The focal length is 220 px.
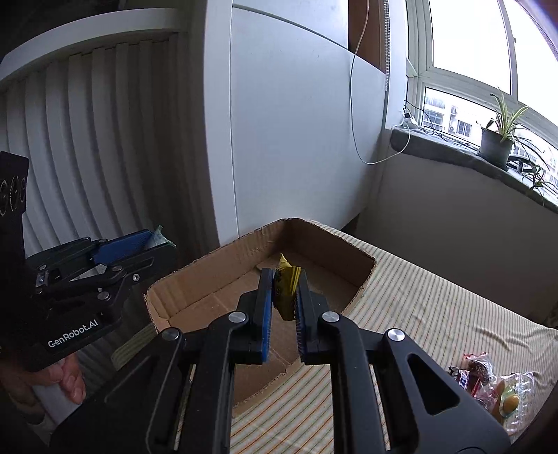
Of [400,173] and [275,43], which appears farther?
[400,173]

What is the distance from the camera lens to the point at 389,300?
0.272 metres

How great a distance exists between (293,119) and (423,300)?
1.159 feet

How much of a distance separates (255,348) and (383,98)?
2.490 ft

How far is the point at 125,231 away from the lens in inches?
11.84

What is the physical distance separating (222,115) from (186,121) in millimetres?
56

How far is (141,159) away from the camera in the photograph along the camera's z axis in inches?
10.99

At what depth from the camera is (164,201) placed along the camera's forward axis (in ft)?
1.108

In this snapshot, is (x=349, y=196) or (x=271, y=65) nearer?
(x=271, y=65)

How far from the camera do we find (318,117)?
0.366m

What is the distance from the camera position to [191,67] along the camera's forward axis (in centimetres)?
18.1

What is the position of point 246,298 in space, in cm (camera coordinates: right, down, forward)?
(-1.6, 3.6, 9.4)

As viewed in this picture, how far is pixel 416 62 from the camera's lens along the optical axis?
2.800ft

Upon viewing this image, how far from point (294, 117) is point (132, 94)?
261mm

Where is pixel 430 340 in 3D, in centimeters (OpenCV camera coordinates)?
(20.4, 16.2, 20.4)

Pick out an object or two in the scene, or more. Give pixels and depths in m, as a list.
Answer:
- yellow snack packet (286, 285): 0.102 m

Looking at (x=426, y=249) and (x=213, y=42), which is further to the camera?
(x=426, y=249)

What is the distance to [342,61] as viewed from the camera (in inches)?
13.71
